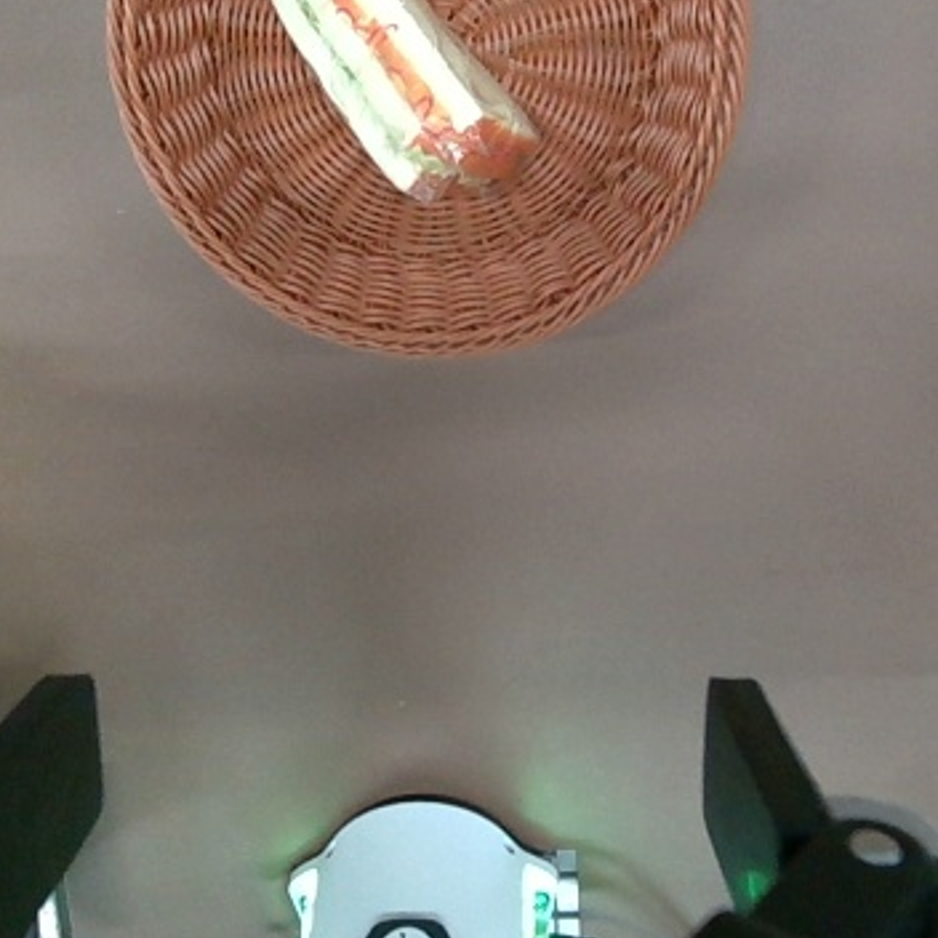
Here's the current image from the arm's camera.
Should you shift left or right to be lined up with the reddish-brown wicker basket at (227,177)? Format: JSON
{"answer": "left"}
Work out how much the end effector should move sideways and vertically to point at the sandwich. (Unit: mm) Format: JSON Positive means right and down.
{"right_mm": -24, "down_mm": -130}
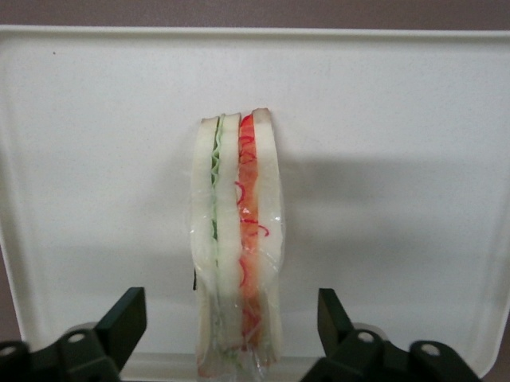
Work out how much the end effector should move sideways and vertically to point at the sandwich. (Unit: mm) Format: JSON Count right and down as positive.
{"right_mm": 2, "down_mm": -31}
